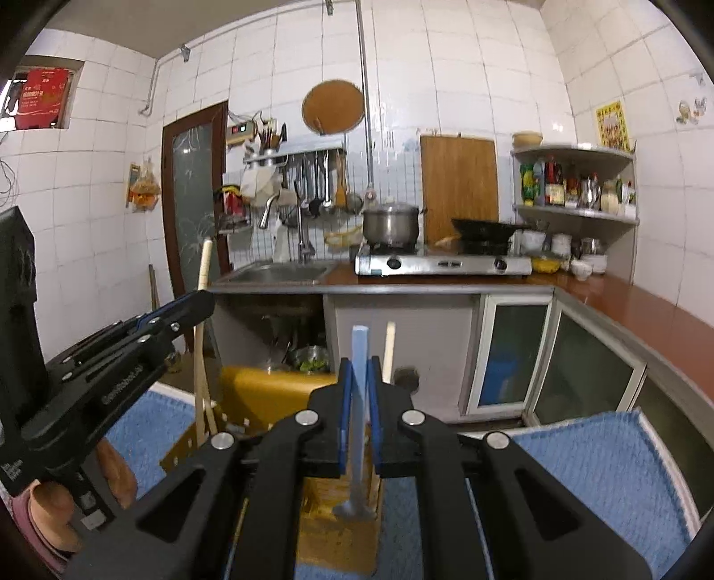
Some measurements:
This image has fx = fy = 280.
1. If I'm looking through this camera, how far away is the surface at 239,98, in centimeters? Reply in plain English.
The camera sees the surface at 239,98 at a depth of 133.2 centimeters.
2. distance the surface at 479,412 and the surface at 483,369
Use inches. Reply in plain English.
The real-world distance between the surface at 479,412 and the surface at 483,369 is approximately 9.8 inches.
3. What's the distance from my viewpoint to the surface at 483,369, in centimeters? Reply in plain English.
The surface at 483,369 sits 101.8 centimeters from the camera.
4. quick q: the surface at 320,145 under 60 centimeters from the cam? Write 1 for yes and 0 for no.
0
